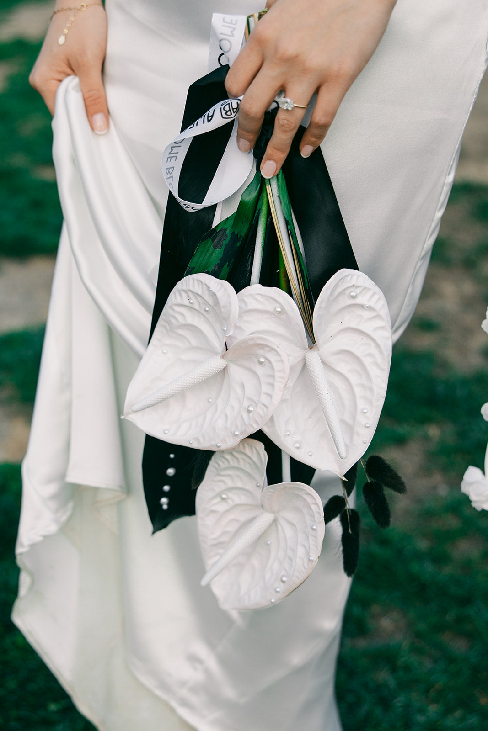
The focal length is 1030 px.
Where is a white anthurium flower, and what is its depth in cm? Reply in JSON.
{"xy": [325, 367], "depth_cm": 76.9}
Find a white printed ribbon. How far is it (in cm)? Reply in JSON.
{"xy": [212, 121], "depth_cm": 80.0}
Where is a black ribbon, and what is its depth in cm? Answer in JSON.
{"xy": [183, 248], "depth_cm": 85.6}
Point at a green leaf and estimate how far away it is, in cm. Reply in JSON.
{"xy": [228, 236], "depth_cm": 81.3}
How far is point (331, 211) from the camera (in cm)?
82.7
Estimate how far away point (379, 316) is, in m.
0.764
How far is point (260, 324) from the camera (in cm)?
77.1
